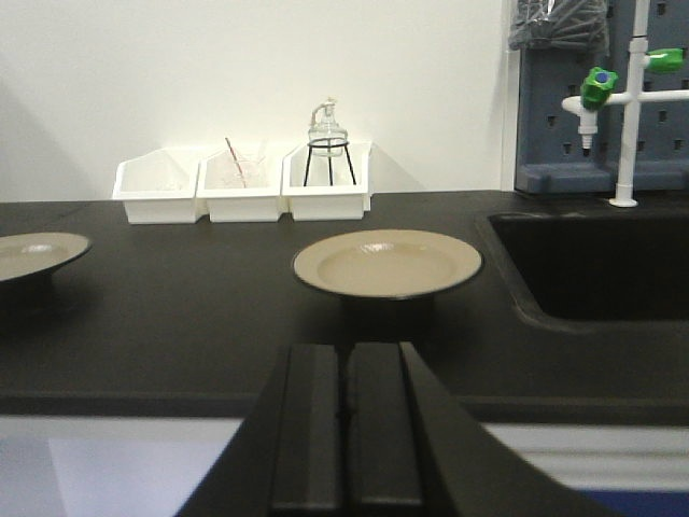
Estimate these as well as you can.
Q: Of the two, the spot at (600, 494) and the spot at (107, 97), which one is farther back?
A: the spot at (107, 97)
Q: Nearer to camera: the spot at (476, 218), or the spot at (176, 401)?
A: the spot at (176, 401)
Q: Could you estimate how far the spot at (392, 396) is from the camera?
A: 10.1 centimetres
